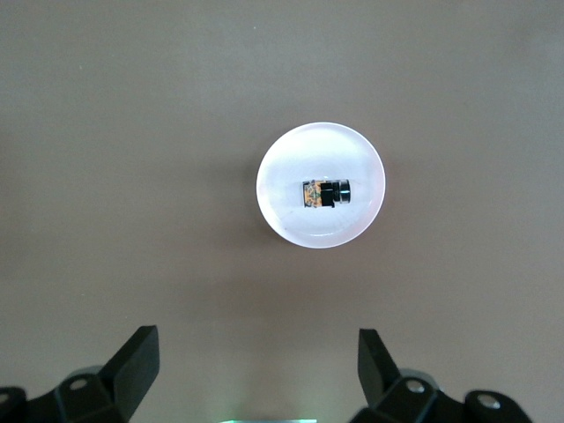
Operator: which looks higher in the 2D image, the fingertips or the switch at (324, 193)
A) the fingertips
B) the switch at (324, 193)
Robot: B
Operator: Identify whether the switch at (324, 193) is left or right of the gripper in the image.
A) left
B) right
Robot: B
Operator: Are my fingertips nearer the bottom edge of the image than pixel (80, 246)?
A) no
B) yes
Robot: B
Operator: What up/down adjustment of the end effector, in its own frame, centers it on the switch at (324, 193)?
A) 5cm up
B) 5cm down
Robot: A
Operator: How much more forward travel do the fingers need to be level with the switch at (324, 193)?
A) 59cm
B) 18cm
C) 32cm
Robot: C
